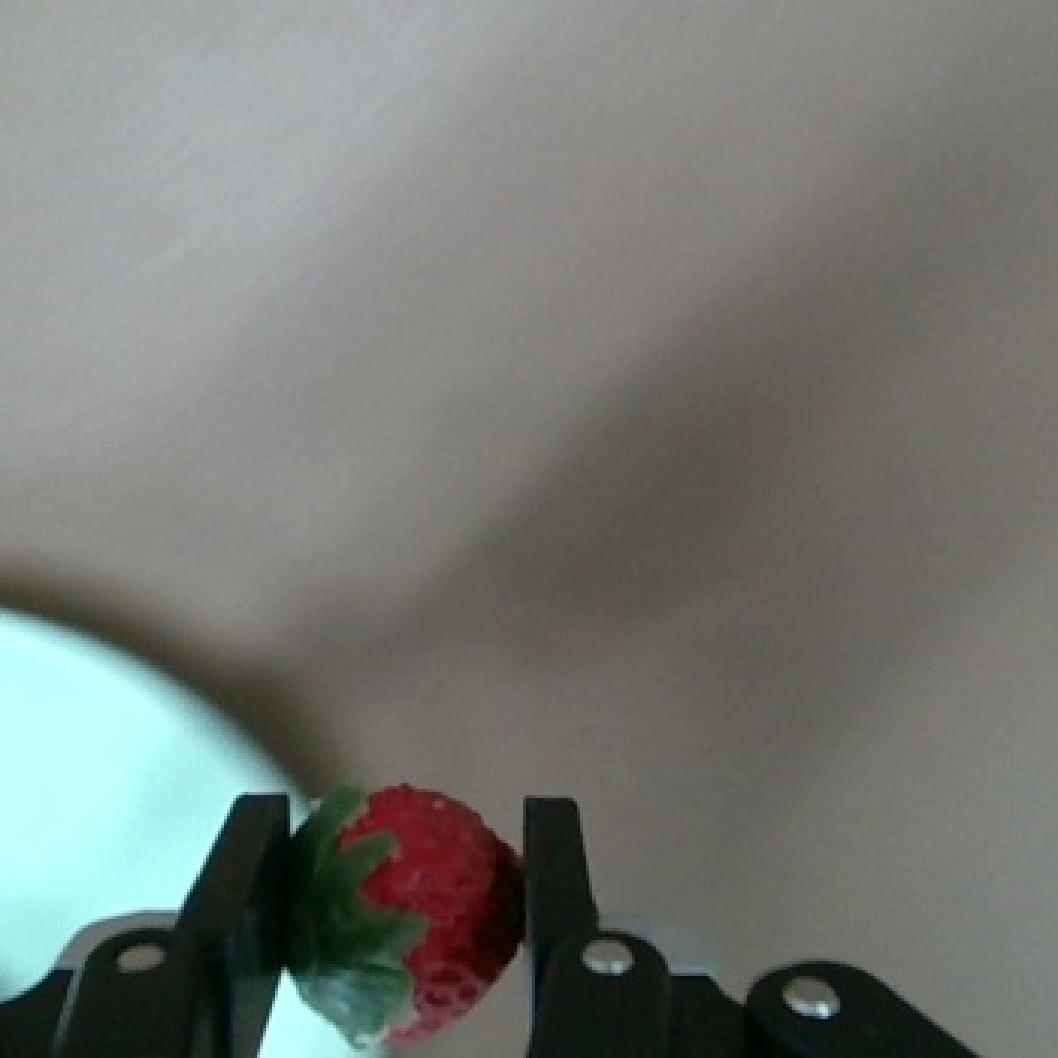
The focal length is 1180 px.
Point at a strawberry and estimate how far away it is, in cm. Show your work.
Pixel: (409, 893)
Edge pixels: (405, 787), (405, 1041)
Apparent span = 1041 - 787 = 254 px
Real span ≈ 3.2 cm
Distance from the camera = focal length · real span / apparent span = 1180 · 3.2 / 254 = 14.9 cm
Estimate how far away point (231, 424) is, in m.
0.245
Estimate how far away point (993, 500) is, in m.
0.250
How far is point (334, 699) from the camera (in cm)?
25.9
